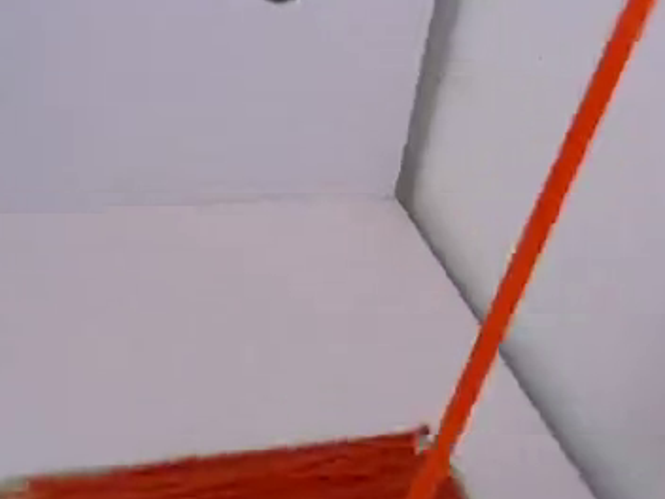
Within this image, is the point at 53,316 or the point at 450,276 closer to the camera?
the point at 53,316

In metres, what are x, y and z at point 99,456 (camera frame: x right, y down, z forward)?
(-0.185, 0.164, 0.587)

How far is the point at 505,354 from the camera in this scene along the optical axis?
2.624ft

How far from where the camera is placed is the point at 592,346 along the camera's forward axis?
0.664m

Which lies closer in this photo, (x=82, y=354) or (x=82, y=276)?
(x=82, y=354)

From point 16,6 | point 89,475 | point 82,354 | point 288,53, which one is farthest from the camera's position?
point 288,53

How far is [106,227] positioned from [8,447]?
0.326 metres

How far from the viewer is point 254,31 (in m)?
0.830

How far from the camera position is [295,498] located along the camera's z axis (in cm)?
57.4

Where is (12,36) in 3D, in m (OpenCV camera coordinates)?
(-0.325, -0.216, 0.760)

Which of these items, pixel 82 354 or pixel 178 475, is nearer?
pixel 178 475

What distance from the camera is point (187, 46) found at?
2.680ft

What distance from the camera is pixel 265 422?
2.110ft

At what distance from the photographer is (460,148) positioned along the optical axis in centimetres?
88.9

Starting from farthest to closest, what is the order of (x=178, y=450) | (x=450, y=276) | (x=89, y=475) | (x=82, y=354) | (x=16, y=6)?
(x=450, y=276)
(x=16, y=6)
(x=82, y=354)
(x=178, y=450)
(x=89, y=475)

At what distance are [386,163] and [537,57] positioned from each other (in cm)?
28.9

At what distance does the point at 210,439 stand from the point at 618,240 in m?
0.385

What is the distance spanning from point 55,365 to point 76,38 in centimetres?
34.3

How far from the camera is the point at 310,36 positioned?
0.854 meters

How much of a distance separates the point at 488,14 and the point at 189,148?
375 millimetres

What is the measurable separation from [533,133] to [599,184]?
12.0 cm

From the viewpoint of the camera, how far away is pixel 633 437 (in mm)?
613

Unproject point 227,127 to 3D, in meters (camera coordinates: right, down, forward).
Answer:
(-0.124, -0.144, 0.885)
